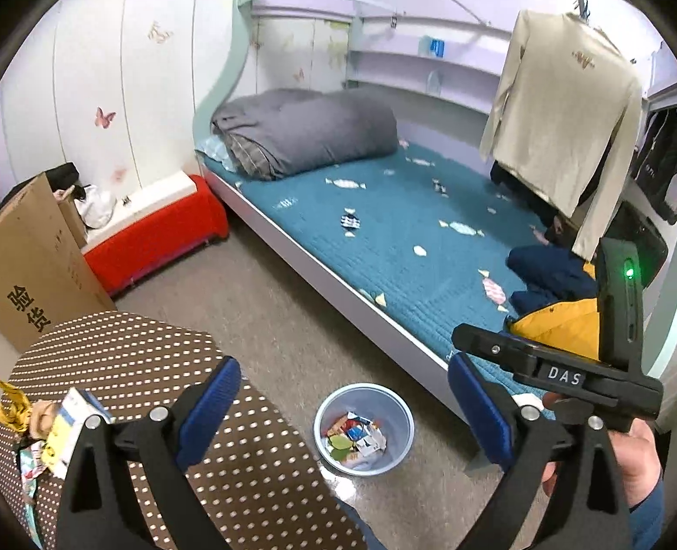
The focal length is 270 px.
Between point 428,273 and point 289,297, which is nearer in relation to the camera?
point 428,273

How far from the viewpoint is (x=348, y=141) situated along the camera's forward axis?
1.157 metres

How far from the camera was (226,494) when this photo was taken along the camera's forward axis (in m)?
0.138

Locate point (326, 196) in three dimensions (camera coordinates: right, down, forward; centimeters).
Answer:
(-4.5, -30.1, 98.9)

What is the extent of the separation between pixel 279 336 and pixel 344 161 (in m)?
0.866

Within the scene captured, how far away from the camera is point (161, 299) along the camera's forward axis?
3.668 ft

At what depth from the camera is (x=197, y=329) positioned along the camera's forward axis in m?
1.026

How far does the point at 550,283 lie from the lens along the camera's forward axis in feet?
1.959

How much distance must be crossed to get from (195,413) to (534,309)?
2.423 ft

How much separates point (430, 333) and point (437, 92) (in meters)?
1.420

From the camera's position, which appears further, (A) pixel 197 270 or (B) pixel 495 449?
(A) pixel 197 270

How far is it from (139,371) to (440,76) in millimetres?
1768

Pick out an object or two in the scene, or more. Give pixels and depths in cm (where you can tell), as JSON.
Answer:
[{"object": "small carton", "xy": [76, 427]}, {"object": "bin", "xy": [364, 428], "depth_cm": 74.1}, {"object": "cardboard box", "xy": [35, 254]}, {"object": "polka-dot cloth", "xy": [168, 384], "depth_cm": 19.8}, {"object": "grey duvet", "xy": [306, 132], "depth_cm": 103.4}, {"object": "bed", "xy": [384, 211], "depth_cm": 93.9}]

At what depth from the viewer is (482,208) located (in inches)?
40.37

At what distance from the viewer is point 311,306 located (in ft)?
3.761

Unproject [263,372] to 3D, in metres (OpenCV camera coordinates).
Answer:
(-0.280, 0.363, 0.920)

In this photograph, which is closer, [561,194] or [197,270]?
[561,194]

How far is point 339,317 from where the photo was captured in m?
1.114
